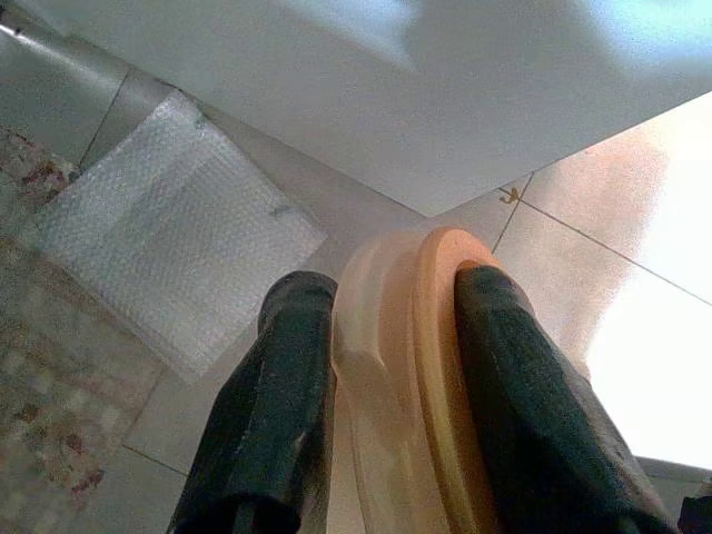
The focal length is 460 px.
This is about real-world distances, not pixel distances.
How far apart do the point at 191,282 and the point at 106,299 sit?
0.12m

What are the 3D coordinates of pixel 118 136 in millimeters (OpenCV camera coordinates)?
(-344, -191, 644)

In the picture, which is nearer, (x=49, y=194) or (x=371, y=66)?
(x=371, y=66)

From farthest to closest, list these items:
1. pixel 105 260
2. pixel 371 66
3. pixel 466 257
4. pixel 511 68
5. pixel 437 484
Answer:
1. pixel 105 260
2. pixel 371 66
3. pixel 511 68
4. pixel 466 257
5. pixel 437 484

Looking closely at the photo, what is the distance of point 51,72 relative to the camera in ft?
2.13

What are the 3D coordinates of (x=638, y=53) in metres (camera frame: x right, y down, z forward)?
(0.093, -0.072, 0.151)

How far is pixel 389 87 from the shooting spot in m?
0.27

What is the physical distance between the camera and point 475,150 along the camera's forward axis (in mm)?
309

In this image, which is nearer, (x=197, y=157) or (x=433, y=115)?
(x=433, y=115)

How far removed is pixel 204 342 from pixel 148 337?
0.08 m

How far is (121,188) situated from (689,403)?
0.92 metres

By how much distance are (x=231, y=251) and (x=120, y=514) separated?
1.360 feet

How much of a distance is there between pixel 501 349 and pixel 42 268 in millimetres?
746

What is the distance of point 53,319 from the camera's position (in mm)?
646

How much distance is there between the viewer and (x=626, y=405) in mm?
712

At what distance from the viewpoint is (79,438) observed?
0.65m

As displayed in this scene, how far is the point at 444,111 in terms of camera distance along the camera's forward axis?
0.27 meters

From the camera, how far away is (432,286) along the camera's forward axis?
0.256 feet

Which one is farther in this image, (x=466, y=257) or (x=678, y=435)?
(x=678, y=435)

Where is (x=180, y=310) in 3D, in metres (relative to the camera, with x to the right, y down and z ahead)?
(-0.255, 0.058, 0.648)

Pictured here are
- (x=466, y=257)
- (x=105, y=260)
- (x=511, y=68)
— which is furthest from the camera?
(x=105, y=260)

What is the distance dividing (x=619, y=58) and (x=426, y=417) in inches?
6.07

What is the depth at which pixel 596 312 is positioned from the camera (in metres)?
0.71
